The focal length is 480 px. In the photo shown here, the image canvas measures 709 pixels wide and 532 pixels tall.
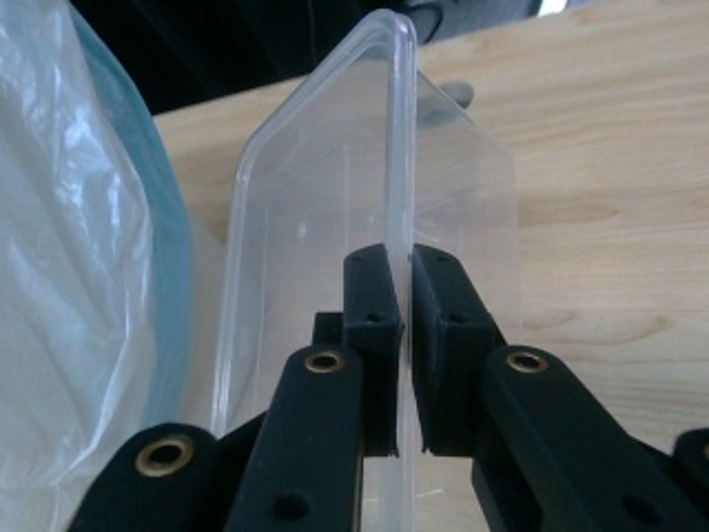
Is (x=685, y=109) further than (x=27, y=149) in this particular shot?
Yes

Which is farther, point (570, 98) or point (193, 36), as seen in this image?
point (193, 36)

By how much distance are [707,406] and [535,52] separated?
25.7 centimetres

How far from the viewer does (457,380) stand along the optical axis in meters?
0.079

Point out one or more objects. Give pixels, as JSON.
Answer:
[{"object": "clear tray", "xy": [368, 167]}]

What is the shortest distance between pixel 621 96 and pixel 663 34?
0.055m

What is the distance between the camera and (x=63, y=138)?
0.590 ft

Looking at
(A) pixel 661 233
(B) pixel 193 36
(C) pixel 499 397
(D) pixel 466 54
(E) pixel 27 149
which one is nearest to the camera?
(C) pixel 499 397

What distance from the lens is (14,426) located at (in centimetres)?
17.0

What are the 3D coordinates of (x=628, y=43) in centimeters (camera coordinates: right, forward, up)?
(16.8, 29.4, 13.6)

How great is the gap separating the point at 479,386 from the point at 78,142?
6.94 inches

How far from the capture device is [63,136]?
0.180 meters

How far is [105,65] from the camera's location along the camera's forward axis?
19.4 centimetres

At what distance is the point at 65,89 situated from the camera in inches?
7.05

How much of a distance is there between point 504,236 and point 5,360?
0.716ft

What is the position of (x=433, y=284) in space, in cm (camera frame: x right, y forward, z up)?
(1.4, 8.9, -0.3)

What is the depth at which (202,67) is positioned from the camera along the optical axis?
1.495 meters

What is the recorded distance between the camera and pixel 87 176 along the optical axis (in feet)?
0.601
